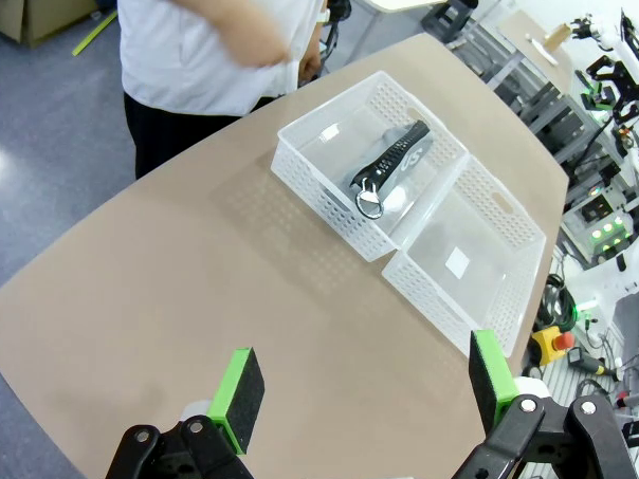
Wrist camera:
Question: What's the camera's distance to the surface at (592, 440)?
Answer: I'd say 6.7 cm.

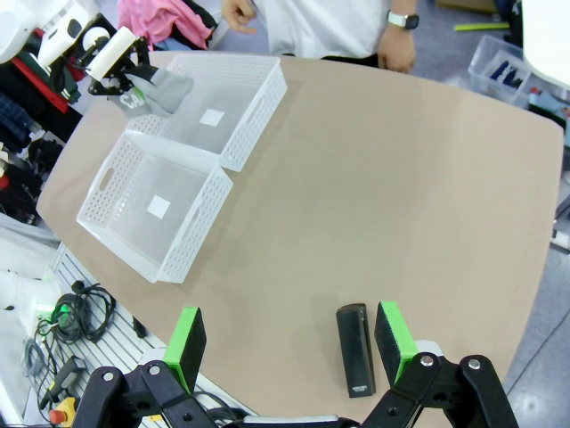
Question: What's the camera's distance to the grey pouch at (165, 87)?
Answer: I'd say 42.6 cm.

